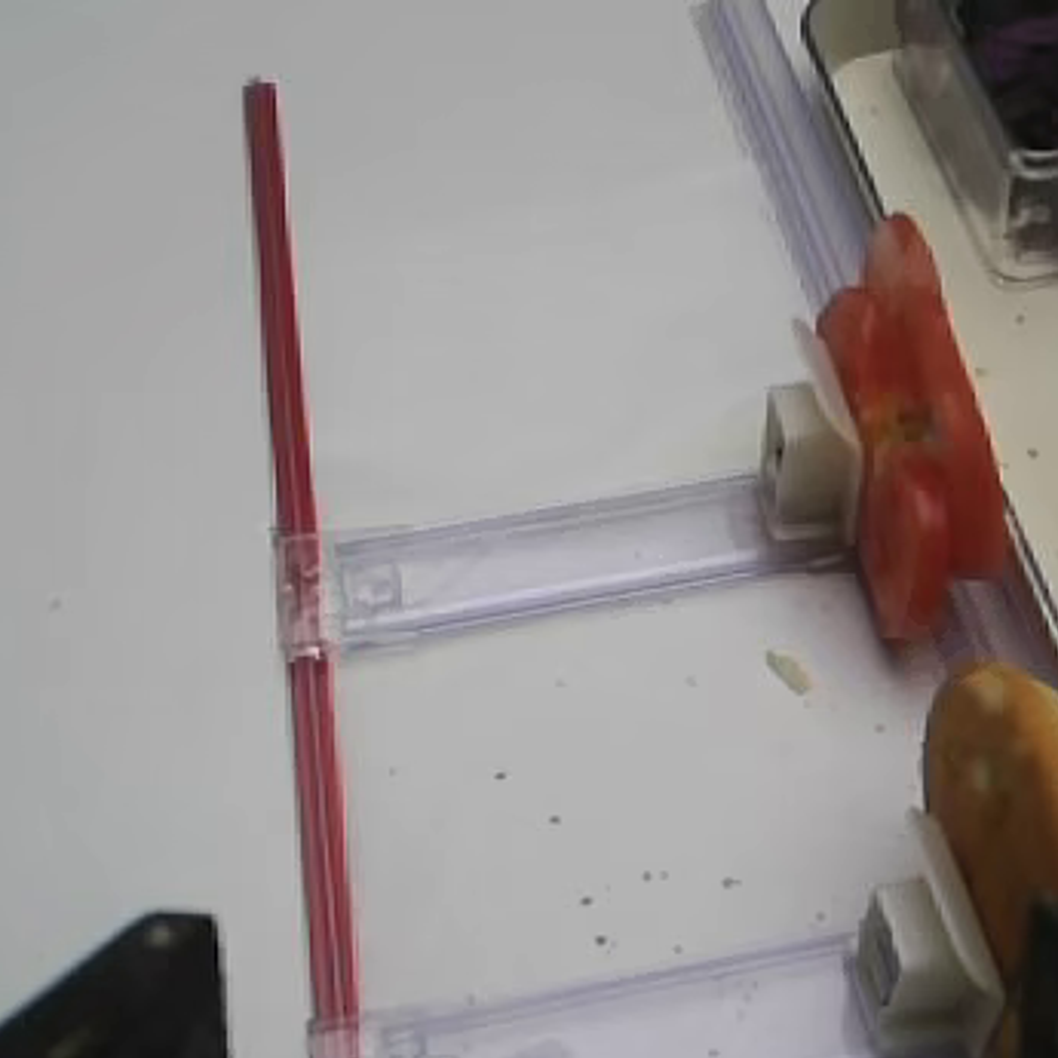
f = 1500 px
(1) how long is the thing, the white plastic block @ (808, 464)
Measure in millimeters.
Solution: Around 41 mm, longest side.
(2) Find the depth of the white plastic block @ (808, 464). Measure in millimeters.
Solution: Maybe 378 mm.
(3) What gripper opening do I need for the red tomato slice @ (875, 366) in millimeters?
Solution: Just about 19 mm.
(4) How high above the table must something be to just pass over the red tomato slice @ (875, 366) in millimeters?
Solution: Its top is 63 mm up.
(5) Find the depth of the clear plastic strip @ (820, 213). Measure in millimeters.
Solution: Depth: 480 mm.
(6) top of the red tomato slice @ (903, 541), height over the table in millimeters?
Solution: It reaches 56 mm.
